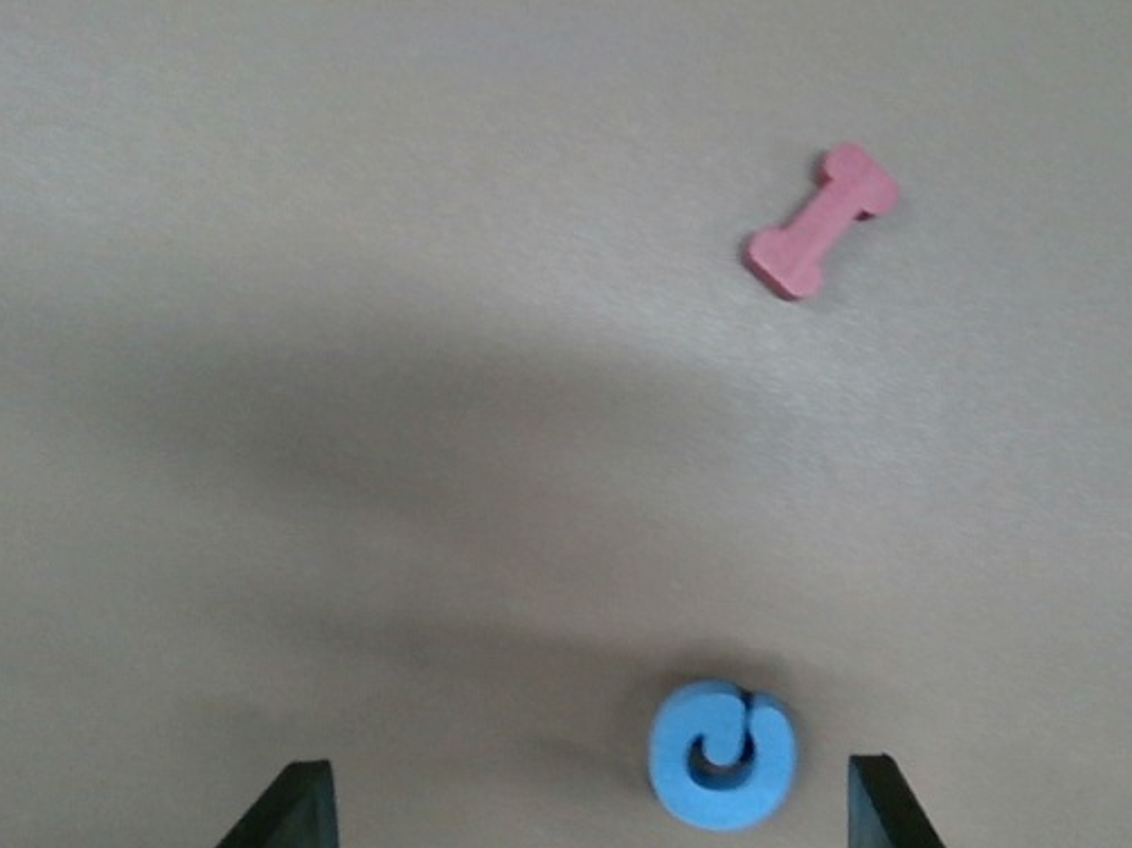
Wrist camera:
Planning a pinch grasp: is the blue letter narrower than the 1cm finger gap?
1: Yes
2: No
2
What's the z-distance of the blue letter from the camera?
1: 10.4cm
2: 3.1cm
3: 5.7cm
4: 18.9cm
4
